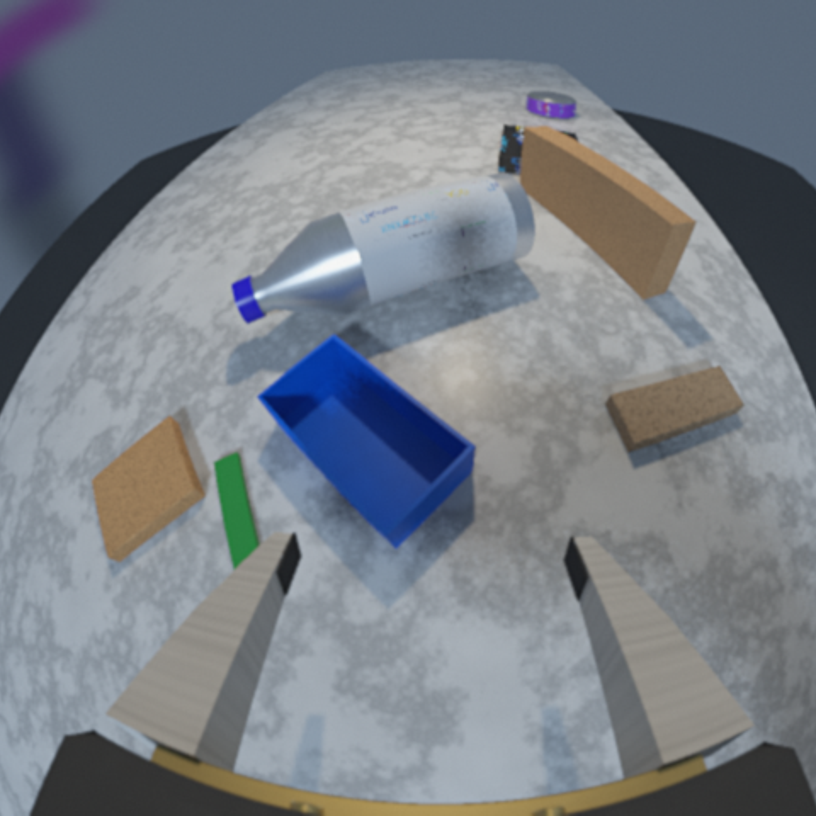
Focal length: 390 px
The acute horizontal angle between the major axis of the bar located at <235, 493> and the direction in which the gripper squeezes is 65 deg.
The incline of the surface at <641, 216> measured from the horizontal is 90 deg.
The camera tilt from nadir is 32 deg.
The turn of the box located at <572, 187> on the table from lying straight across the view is 70 deg.
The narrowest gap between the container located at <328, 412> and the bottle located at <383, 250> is 1 in.
